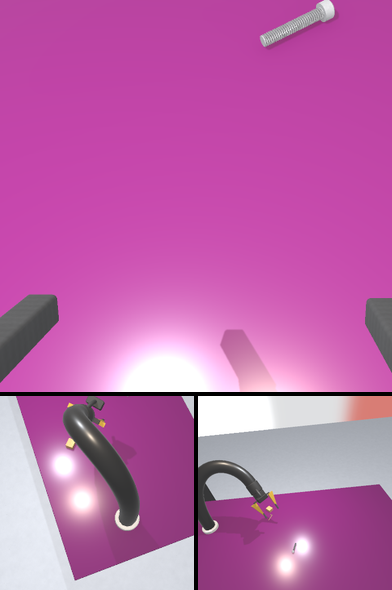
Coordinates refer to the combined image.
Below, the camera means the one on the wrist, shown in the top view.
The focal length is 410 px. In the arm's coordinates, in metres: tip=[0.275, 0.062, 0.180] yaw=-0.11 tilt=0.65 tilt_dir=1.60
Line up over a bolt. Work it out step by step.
Bolt: pixel (300, 23)
Going straight down, the gripper lands at: (249, 348)
Offset right in the picture ≈ 0.031 m
Offset up in the picture ≈ 0.199 m
Picture right, in the arm's axes = (cos(yaw), sin(yaw)) = (cos(-0.11), sin(-0.11)) = (0.994, -0.110)
Picture up, in the arm's axes = (-sin(yaw), cos(yaw)) = (0.110, 0.994)
Move = offset right × picture right + offset up × picture up = 0.031 × (0.994, -0.110) + 0.199 × (0.110, 0.994) = (0.053, 0.194) m
Goal = tip + move = (0.275, 0.062) + (0.053, 0.194) = (0.328, 0.256) m
Length of the move = √(0.053² + 0.194²) = 0.201 m
Already lined up (within 0.02 m)? 0.201 ≥ 0.02, so no
